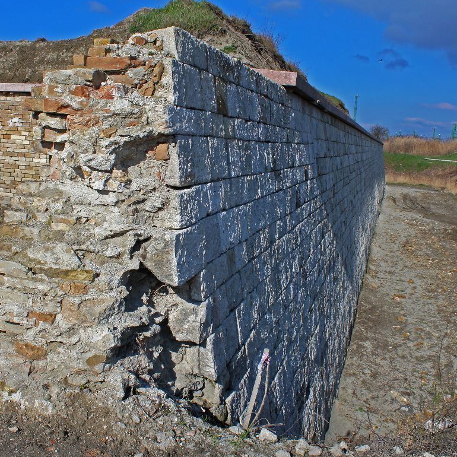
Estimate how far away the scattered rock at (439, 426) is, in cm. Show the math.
Endpoints: (423, 426), (454, 425)
True size ≈ 27.0 cm
Size in pixels = √((454 − 423)² + (426 − 425)²) = 31 px
Focal length ≈ 490 px
Depth = focal length × true size ÷ size in pixels = 490 × 27.0 ÷ 31 = 426.8 cm
